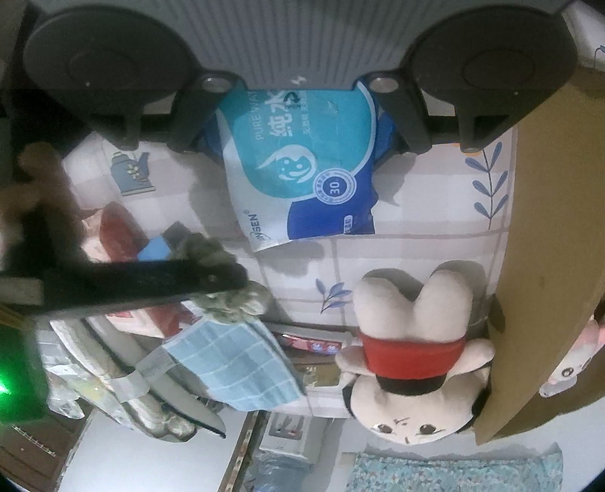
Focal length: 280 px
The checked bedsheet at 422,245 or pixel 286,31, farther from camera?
the checked bedsheet at 422,245
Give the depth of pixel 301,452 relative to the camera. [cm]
107 centimetres
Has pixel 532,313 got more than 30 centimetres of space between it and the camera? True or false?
false
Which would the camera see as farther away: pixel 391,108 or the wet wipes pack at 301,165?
the wet wipes pack at 301,165
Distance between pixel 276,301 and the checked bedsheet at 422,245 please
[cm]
16 centimetres
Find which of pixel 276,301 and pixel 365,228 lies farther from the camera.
pixel 276,301
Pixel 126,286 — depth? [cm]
11 centimetres
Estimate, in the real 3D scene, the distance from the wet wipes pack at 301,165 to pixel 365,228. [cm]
5 centimetres
